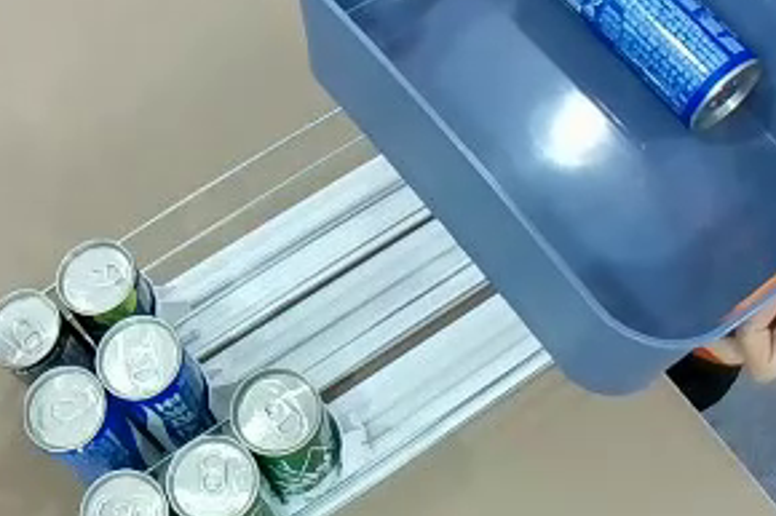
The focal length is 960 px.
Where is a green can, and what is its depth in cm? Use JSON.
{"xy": [282, 421], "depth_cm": 53.1}
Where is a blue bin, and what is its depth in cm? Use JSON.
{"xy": [635, 233], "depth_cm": 49.6}
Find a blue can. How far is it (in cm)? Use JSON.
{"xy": [76, 426], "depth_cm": 53.1}
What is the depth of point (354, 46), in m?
0.44
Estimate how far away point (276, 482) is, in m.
0.58
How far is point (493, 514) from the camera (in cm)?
65.0
